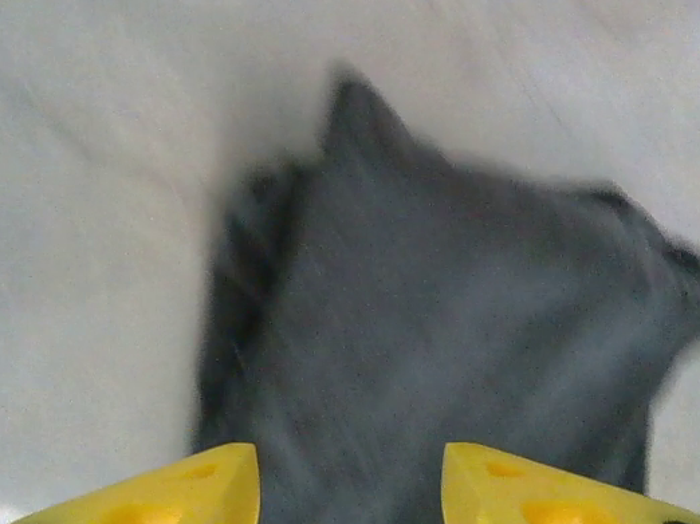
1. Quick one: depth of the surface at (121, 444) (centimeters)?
18.5 centimeters.
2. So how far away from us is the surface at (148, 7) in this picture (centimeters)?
16.1 centimeters.
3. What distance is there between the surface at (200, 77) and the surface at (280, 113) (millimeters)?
30 millimeters.
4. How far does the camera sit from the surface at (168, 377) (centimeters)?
18.9 centimeters.
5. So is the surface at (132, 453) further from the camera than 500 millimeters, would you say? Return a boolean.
False
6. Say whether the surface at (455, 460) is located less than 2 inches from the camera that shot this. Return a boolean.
False
